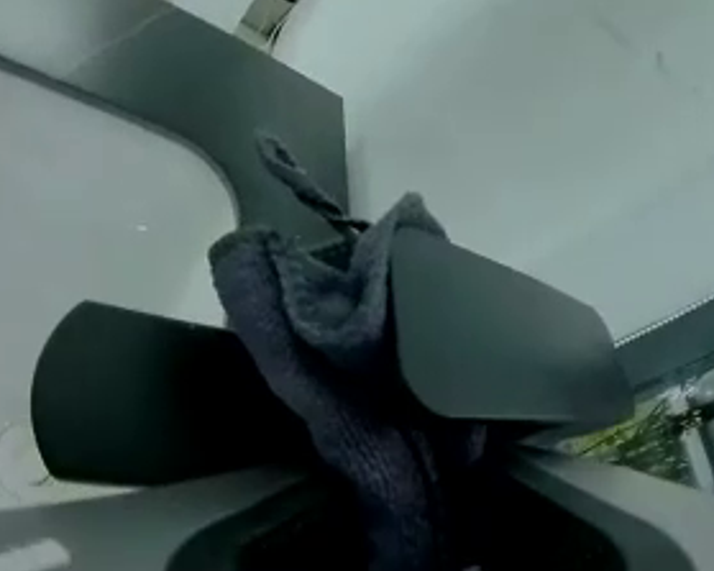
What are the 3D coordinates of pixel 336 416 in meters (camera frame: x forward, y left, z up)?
(0.088, 0.005, -0.030)

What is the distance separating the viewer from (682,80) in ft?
0.507

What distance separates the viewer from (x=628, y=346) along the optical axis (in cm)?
33.8

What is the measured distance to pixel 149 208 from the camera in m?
0.260

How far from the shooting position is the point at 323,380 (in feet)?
0.295

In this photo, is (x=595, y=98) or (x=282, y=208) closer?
(x=595, y=98)

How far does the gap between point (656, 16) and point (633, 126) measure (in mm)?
93

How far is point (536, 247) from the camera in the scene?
222 millimetres

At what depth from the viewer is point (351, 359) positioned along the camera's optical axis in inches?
3.43

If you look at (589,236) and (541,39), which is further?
(541,39)

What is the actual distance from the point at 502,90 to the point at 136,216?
0.969 feet

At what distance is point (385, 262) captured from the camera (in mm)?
94

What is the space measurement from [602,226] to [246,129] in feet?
0.994

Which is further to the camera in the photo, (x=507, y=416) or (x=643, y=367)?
(x=643, y=367)

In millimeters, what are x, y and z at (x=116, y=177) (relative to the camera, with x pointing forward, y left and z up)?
(253, 170, 71)

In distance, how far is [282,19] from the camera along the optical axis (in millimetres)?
1684

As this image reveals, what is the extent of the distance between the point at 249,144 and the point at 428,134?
0.550 ft

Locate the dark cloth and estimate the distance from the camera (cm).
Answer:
(359,372), 8.8 cm
